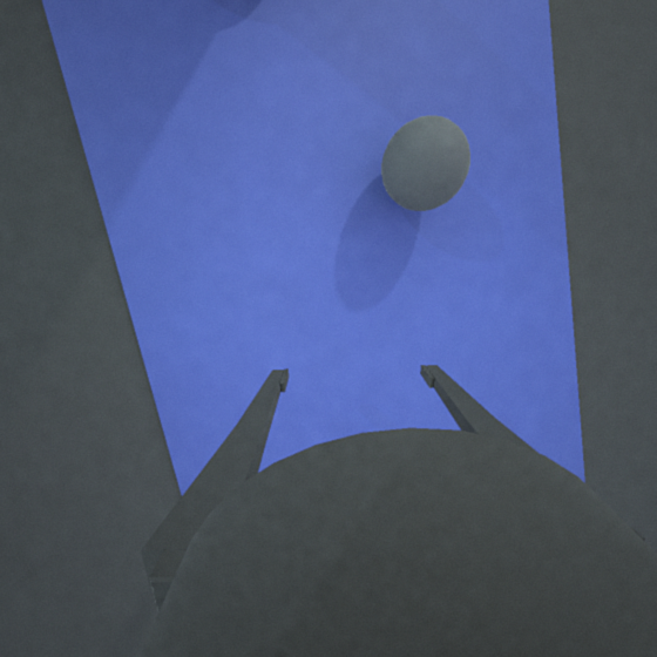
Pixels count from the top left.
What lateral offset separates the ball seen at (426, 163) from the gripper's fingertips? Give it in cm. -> For the ball seen at (426, 163): 3.5 cm right.
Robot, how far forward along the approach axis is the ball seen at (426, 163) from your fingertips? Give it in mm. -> Something like 35 mm.
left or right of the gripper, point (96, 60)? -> The answer is left.
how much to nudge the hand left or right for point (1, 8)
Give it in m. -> 0.156 m left.
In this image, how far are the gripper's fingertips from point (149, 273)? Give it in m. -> Point (149, 273) is 0.116 m away.
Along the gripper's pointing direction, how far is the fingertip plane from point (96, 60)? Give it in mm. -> 45 mm from the fingertips.
